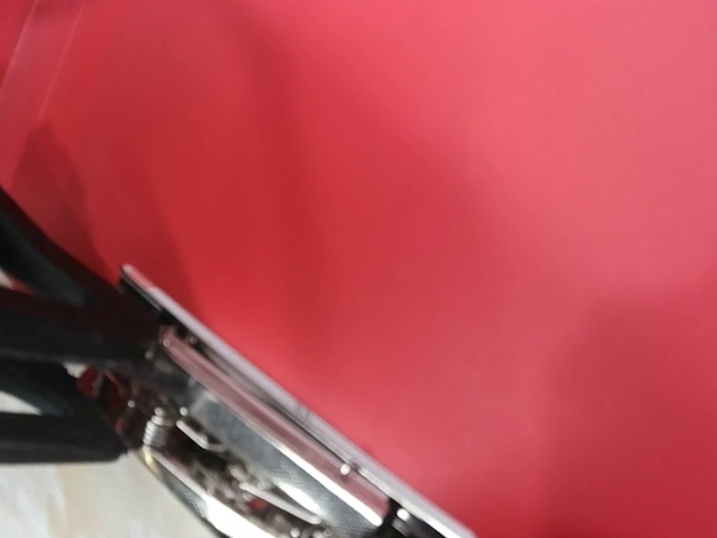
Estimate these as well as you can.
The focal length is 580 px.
[request] How far into the scene is pixel (x=707, y=463), counting from the camera?
(A) 1.7 centimeters
(B) 0.8 centimeters
(C) 7.1 centimeters
(D) 3.4 centimeters
[reply] C
[request] Report the depth value at pixel (x=618, y=388).
(A) 11.8 centimeters
(B) 28.2 centimeters
(C) 18.3 centimeters
(D) 7.7 centimeters
[reply] D
[request] pixel (x=162, y=314) further than 6.6 centimeters from cam
(A) Yes
(B) No
[reply] A
[request] As seen in the photo, which lies farther from the camera: pixel (x=263, y=361) or pixel (x=547, y=281)?
(A) pixel (x=547, y=281)
(B) pixel (x=263, y=361)
[reply] B
[request] So how far away from us is pixel (x=618, y=409) in this picture?
(A) 18.4 centimeters
(B) 11.9 centimeters
(C) 5.0 centimeters
(D) 7.7 centimeters
[reply] D
[request] quick q: pixel (x=185, y=386) under 4.7 centimeters from the cam?
(A) Yes
(B) No
[reply] B
[request] So how far is pixel (x=707, y=463) from pixel (x=185, y=386)?
(A) 9.0 centimeters
(B) 2.6 centimeters
(C) 16.9 centimeters
(D) 4.8 centimeters
[reply] A
[request] Between pixel (x=547, y=281) and pixel (x=263, y=361), how far is it?
(A) 10.6 centimeters
(B) 2.9 centimeters
(C) 5.5 centimeters
(D) 20.2 centimeters
[reply] C
